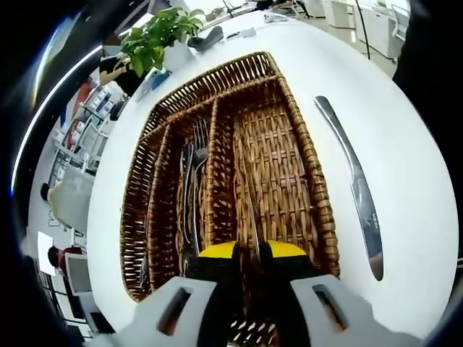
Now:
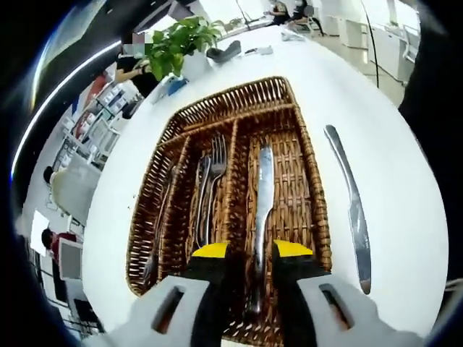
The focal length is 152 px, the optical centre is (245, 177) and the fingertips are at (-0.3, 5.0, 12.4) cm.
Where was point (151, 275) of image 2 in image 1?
[146, 278]
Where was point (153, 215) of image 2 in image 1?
[142, 214]
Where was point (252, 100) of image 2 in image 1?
[234, 79]
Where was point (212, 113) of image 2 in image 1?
[194, 99]
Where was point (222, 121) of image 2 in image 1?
[201, 103]
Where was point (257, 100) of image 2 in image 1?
[240, 78]
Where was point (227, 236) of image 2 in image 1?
[212, 227]
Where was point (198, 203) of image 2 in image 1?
[183, 194]
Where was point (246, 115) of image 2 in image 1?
[226, 93]
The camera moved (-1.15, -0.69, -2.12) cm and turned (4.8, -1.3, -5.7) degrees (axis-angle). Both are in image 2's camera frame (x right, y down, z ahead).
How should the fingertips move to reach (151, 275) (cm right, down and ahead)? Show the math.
In image 1: (146, 278)
Lens distortion: too large to triangulate
Depth ≈ 16.1 cm
Right of the camera ≈ -14.2 cm
Down from the camera ≈ 15.0 cm
Offset = (right, down, depth) - fingertips = (-14.2, 15.0, 16.1) - (-0.3, 5.0, 12.4) = (-13.9, 10.0, 3.7) cm
Would closing now pinch that exact spot? no
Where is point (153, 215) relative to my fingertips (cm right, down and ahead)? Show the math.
In image 1: (142, 214)
Lens distortion: too large to triangulate
Depth ≈ 22.2 cm
Right of the camera ≈ -15.8 cm
Down from the camera ≈ 6.7 cm
Offset = (right, down, depth) - fingertips = (-15.8, 6.7, 22.2) - (-0.3, 5.0, 12.4) = (-15.5, 1.7, 9.8) cm
Would closing now pinch that exact spot? no
